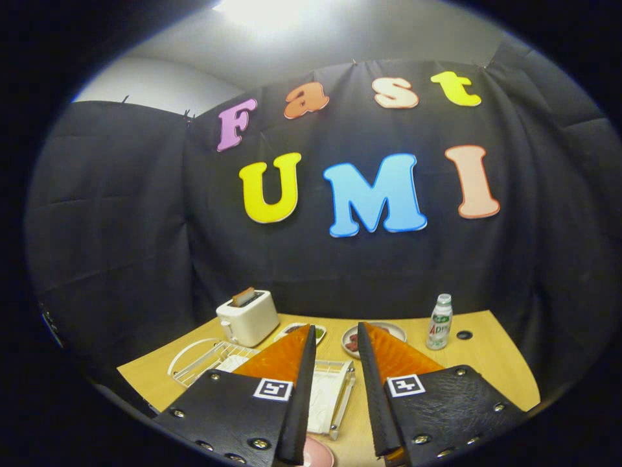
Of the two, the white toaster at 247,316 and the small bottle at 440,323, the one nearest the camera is the small bottle.
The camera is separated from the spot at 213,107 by one thousand sixty millimetres.
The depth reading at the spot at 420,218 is six hundred sixty-three millimetres.
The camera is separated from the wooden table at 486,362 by two hundred ninety-three millimetres.
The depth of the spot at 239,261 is nine hundred eighty-three millimetres.
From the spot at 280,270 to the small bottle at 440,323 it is six hundred sixty-three millimetres.
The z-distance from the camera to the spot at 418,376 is fifty-nine millimetres.
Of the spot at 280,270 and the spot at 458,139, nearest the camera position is the spot at 458,139.
